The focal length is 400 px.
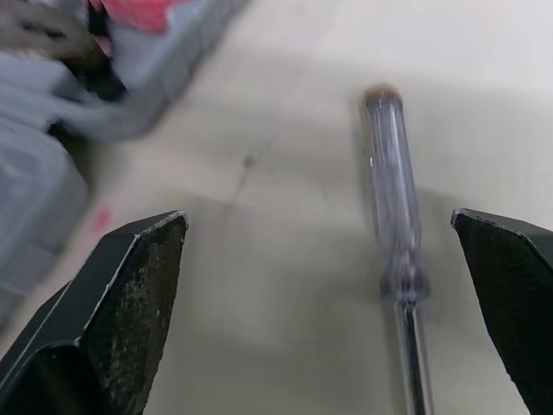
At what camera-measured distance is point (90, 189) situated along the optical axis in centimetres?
12.4

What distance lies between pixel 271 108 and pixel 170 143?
37 millimetres

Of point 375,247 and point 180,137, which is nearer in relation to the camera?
point 375,247

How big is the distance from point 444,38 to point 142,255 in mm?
136

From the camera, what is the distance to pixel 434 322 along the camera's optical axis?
0.10 metres

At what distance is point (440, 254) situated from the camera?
0.10m

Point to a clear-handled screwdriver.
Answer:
[393, 189]

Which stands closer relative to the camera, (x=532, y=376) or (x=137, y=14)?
(x=532, y=376)

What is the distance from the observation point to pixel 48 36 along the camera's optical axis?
0.14 meters

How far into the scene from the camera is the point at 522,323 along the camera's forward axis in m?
0.07

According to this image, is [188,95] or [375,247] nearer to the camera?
[375,247]

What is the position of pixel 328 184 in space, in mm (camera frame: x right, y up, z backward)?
(16, 7, -120)

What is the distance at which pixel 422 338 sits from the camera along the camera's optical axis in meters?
0.09

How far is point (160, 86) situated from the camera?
0.427ft

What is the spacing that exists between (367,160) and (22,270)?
0.10 metres

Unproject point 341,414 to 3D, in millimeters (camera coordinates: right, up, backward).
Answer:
(15, -47, -89)

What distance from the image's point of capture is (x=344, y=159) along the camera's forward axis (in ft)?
0.41

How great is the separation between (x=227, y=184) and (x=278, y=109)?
0.03 metres
